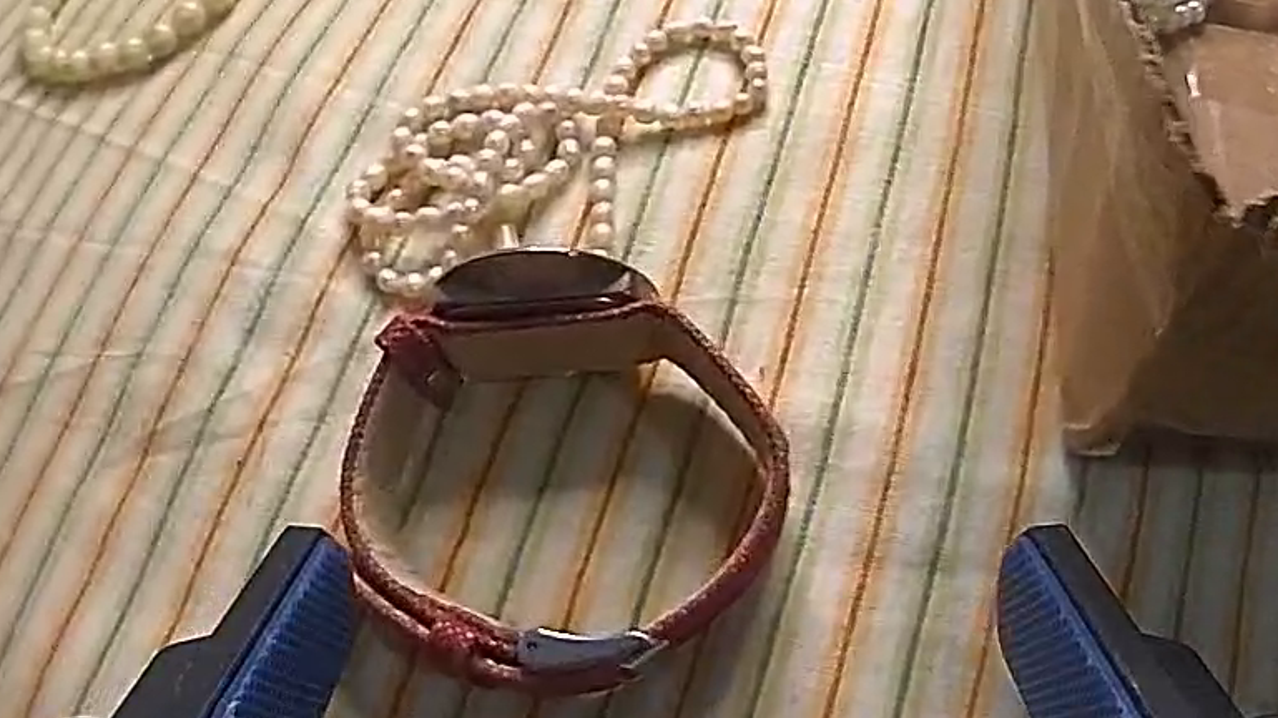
Before the grasp: does the red-strapped watch at pixel [516, 313] fit within a 3 centimeters grip aperture?
(A) No
(B) Yes
A
What is the depth value of the red-strapped watch at pixel [516, 313]?
(A) 3.6 centimeters
(B) 8.7 centimeters
(C) 5.6 centimeters
(D) 13.5 centimeters
D
